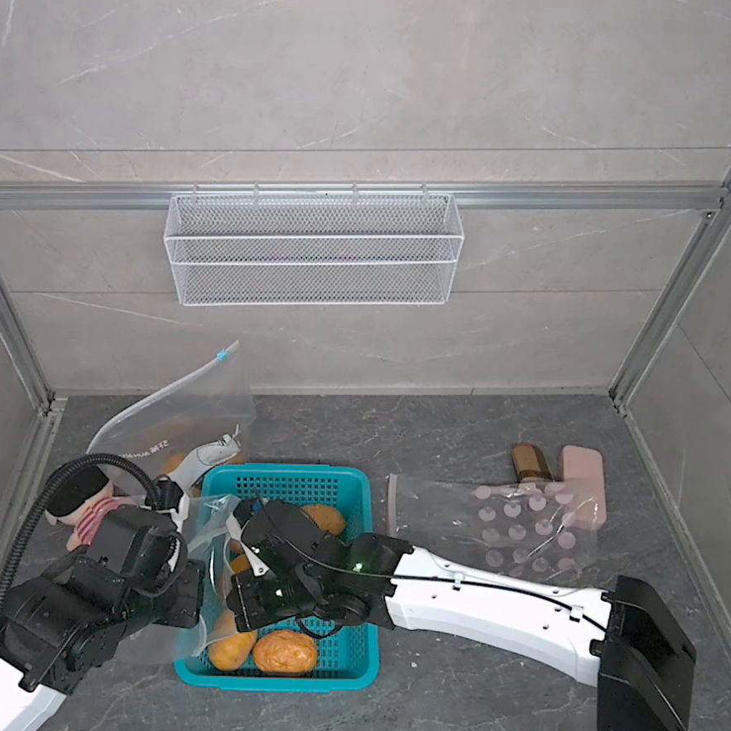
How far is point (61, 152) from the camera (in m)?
0.894
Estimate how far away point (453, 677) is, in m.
0.876
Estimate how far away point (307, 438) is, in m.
1.163
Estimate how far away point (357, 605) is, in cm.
56.3
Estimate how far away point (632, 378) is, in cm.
121.9
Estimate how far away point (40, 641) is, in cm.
44.9
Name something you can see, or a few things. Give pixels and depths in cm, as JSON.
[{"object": "pink dotted clear bag", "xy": [538, 530], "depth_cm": 95.0}, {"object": "wrinkled brown potato", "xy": [280, 651], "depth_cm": 83.9}, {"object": "pink rectangular box", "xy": [584, 476], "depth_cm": 109.2}, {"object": "brown cylindrical bottle", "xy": [528, 463], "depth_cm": 108.7}]
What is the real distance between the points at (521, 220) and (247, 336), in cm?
52.4
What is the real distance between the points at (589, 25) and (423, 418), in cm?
66.1
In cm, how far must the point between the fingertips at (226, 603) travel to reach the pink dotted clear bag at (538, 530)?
50.2
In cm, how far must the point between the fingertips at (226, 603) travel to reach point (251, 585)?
10.3
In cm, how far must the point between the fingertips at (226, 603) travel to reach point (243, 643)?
11.0
